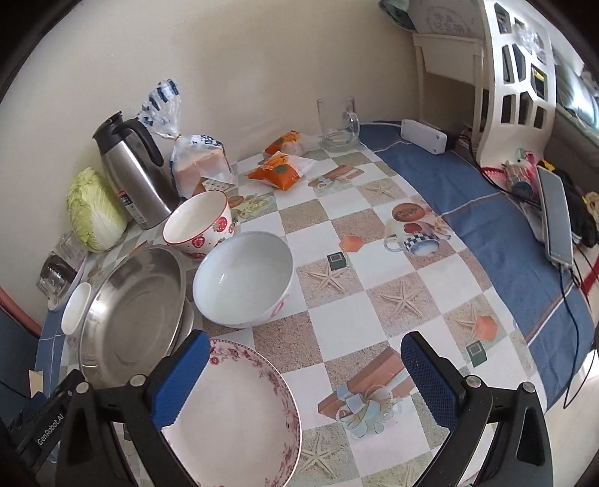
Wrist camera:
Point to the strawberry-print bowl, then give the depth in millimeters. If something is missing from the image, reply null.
(198, 223), 360 millimeters
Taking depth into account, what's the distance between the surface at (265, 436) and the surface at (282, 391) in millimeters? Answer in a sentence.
It comes to 51 millimeters.
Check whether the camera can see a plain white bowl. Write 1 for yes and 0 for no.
1
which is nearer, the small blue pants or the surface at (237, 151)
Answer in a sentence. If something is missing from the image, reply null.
null
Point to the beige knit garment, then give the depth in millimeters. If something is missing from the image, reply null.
null
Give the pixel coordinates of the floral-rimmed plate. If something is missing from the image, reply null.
(240, 408)
